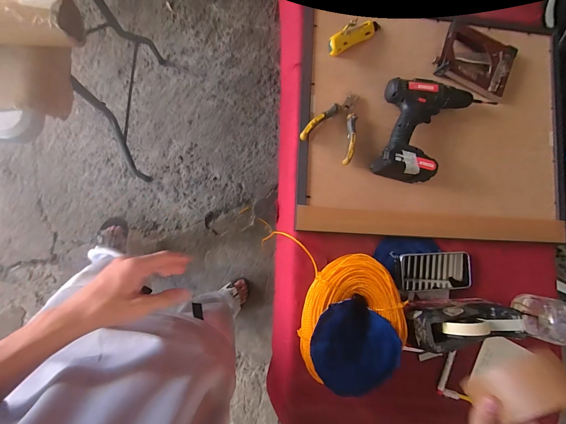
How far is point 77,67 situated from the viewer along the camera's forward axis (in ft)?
4.321

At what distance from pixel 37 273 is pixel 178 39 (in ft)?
4.085

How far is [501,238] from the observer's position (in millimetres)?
649

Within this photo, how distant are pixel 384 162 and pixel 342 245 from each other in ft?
0.603

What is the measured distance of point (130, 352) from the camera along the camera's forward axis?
0.363m

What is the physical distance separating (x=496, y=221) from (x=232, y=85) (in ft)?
3.980

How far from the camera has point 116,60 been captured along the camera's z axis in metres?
1.348

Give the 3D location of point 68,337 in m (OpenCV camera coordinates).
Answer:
(-0.217, 0.127, 0.288)

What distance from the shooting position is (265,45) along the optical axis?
4.687 feet

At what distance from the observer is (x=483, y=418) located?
30.5 cm

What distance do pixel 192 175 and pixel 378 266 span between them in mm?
1034

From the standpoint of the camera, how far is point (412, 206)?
0.609m

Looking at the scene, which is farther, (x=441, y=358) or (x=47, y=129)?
(x=47, y=129)

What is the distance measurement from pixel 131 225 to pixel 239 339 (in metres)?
0.708

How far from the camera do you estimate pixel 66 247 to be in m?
1.251

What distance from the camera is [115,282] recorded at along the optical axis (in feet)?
1.033

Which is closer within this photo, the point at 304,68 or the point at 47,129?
the point at 304,68

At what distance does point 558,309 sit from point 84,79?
183.9cm

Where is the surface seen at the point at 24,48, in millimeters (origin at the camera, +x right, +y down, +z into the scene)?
(-504, -319, 557)

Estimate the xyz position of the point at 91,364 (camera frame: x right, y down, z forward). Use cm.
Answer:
(-21.8, 17.4, 32.4)

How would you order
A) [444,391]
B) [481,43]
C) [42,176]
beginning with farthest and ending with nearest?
[42,176] → [481,43] → [444,391]

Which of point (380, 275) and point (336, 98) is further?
point (336, 98)

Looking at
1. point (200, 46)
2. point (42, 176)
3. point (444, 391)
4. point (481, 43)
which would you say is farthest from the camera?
point (200, 46)
